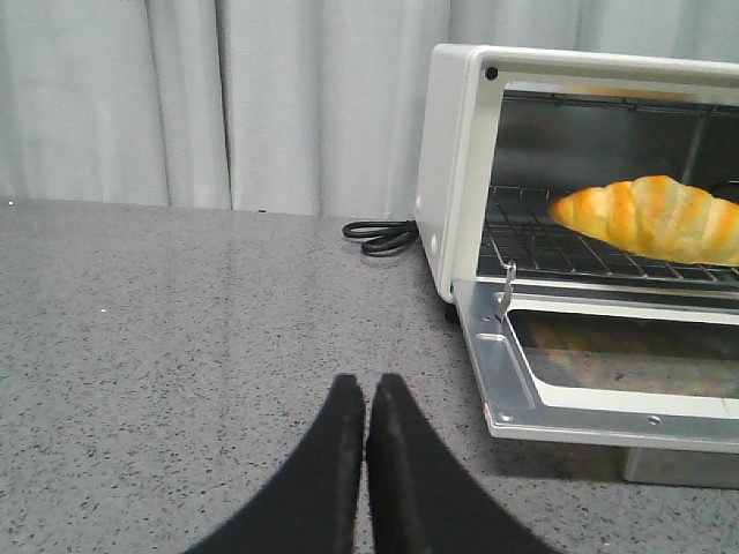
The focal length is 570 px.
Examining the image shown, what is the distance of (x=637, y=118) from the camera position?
1.802 feet

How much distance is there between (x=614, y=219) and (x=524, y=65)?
4.79 inches

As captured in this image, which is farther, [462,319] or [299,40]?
[299,40]

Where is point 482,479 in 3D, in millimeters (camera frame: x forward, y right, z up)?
(290, 57, -114)

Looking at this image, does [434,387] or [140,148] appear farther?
[140,148]

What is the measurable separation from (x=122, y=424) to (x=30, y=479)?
0.050 meters

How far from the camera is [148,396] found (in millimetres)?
336

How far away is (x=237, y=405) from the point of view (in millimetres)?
333

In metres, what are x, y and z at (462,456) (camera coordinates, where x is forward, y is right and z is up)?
(0.304, 0.049, -0.108)

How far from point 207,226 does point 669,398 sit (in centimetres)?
47.3

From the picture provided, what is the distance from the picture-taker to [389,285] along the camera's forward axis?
508mm

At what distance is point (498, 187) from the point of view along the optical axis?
57.9cm

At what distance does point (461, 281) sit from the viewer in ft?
1.376

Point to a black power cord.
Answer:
(380,237)

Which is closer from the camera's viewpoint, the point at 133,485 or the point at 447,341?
the point at 133,485

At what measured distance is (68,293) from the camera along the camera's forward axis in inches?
17.83

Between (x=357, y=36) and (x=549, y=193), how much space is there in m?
0.266

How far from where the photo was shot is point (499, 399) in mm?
292
